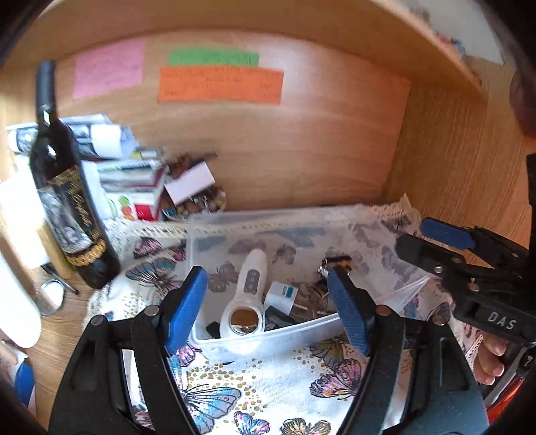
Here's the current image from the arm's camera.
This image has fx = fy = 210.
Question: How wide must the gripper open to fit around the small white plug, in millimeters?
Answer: About 29 millimetres

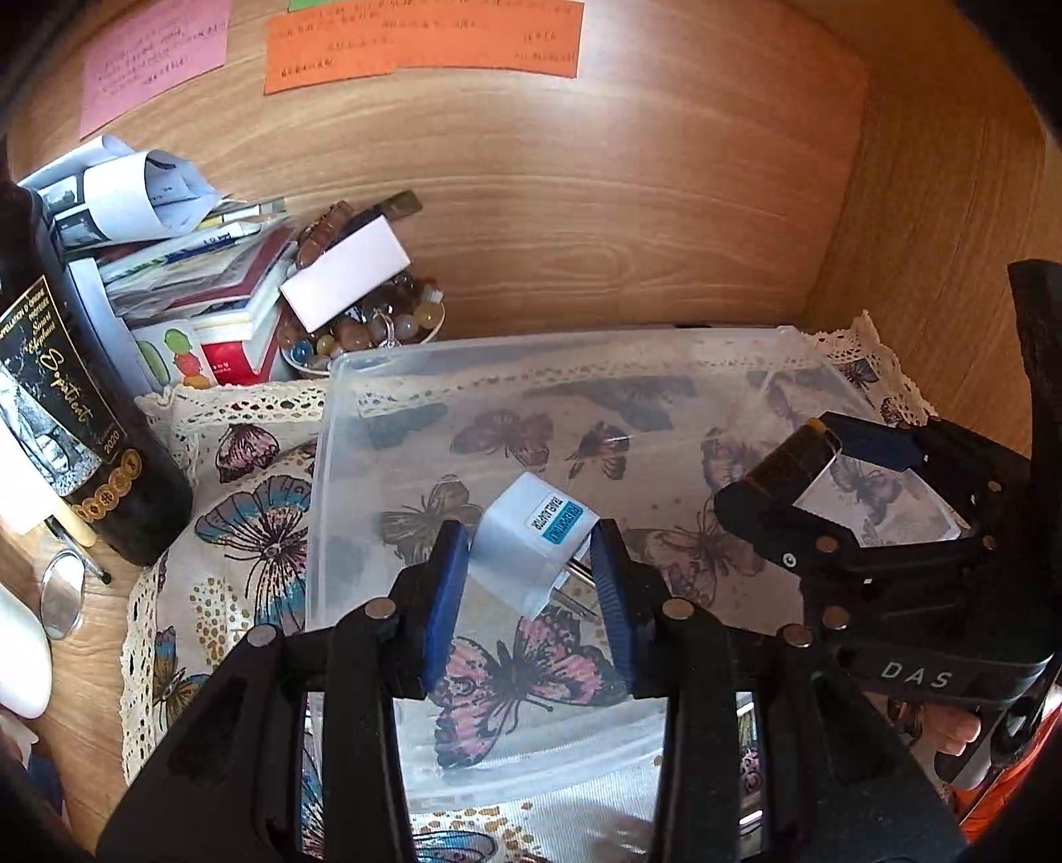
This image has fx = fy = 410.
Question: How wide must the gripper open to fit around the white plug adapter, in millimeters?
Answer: About 27 millimetres

